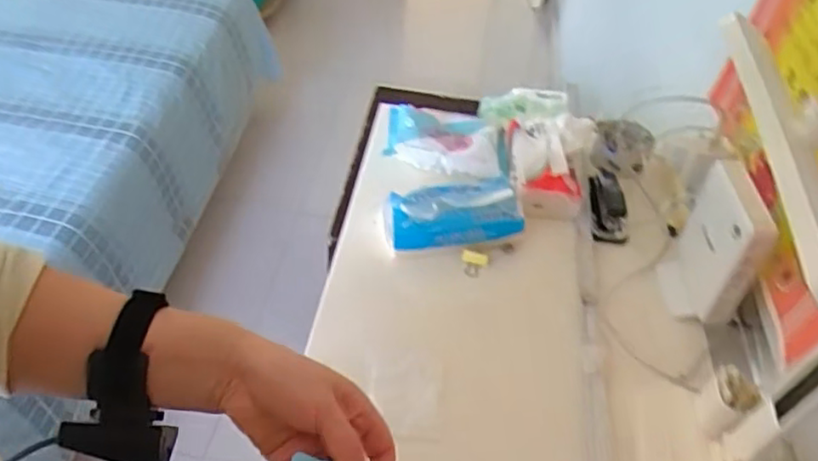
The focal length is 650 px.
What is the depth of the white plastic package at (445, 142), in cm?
93.9
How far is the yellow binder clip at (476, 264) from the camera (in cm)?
80.5
